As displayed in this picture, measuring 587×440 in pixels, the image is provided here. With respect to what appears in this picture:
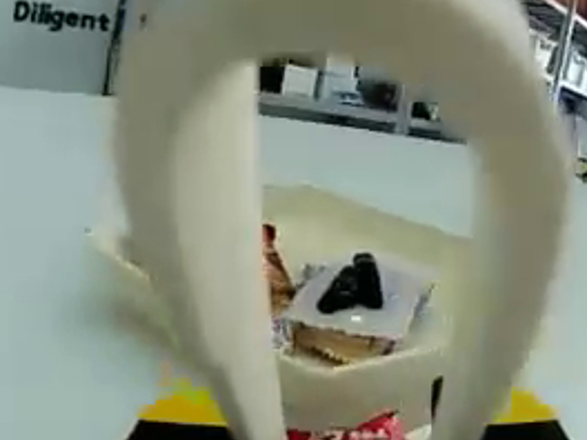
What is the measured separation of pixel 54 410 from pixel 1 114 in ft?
1.675

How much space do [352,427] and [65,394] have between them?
9.9 cm

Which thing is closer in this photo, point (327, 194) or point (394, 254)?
point (394, 254)

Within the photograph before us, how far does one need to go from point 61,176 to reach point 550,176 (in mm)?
379

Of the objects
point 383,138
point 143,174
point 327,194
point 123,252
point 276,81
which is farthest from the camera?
point 276,81

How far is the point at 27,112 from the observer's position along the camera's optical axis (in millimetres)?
549

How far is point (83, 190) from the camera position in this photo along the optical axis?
33.2 cm

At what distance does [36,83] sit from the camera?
2.044 metres

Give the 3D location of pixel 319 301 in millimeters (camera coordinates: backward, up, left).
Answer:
(-197, -34, -10)

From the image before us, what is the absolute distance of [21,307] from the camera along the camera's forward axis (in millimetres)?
180

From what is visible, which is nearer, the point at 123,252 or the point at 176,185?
the point at 176,185

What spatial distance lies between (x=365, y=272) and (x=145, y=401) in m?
0.110

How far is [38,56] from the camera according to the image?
199.6cm

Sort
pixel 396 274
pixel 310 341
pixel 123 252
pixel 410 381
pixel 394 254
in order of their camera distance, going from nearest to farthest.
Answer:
pixel 410 381, pixel 310 341, pixel 123 252, pixel 396 274, pixel 394 254

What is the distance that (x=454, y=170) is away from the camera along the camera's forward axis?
764 millimetres

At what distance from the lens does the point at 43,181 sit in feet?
1.084

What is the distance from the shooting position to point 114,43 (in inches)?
85.02

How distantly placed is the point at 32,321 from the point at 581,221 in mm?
650

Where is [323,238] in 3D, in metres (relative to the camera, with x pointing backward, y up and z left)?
(-0.310, -0.012, -0.020)

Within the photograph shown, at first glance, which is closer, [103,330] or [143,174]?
[143,174]

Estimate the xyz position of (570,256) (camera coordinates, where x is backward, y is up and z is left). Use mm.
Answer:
(-406, -42, -271)

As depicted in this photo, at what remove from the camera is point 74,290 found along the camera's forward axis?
0.679 ft

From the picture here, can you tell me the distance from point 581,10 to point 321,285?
16.385 feet
